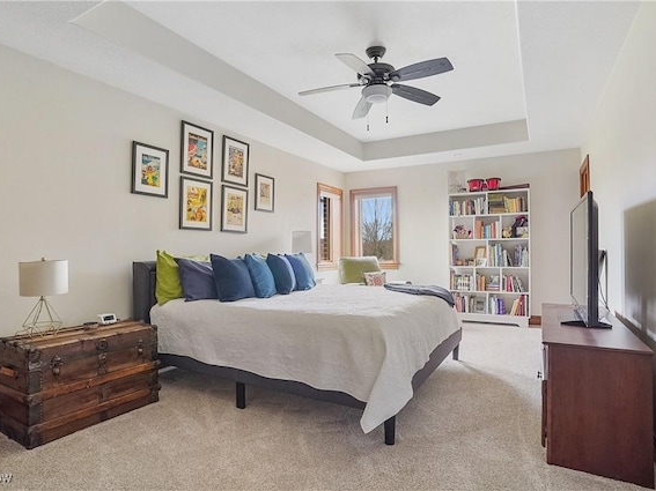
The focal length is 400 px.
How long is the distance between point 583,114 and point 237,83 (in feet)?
10.8

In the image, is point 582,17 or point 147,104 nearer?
point 582,17

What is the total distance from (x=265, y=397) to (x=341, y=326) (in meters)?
0.97

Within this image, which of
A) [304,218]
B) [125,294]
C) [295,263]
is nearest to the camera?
[125,294]

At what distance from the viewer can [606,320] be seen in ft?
8.50

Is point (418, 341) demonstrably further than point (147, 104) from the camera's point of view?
No

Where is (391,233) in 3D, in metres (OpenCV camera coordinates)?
(1.03, -0.19, 6.61)

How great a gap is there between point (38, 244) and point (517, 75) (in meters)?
4.11

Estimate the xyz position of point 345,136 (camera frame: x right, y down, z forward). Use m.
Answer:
(0.23, -1.48, 5.49)

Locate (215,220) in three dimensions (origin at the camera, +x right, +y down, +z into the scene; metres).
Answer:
(-1.18, -0.27, 4.20)

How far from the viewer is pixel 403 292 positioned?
12.0ft

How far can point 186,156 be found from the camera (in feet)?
12.6

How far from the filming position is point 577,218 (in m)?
2.64

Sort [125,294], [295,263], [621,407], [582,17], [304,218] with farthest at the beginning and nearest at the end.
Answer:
[304,218]
[295,263]
[125,294]
[582,17]
[621,407]

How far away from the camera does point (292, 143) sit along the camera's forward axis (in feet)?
16.2

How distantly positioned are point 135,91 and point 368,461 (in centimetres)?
323

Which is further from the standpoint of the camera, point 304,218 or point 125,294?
point 304,218

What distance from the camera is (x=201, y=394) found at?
2.98 metres

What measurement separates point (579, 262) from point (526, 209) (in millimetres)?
3212

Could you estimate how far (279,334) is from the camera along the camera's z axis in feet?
8.47

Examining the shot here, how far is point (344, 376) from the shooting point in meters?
2.30

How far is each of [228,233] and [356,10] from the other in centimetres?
258

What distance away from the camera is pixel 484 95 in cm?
415
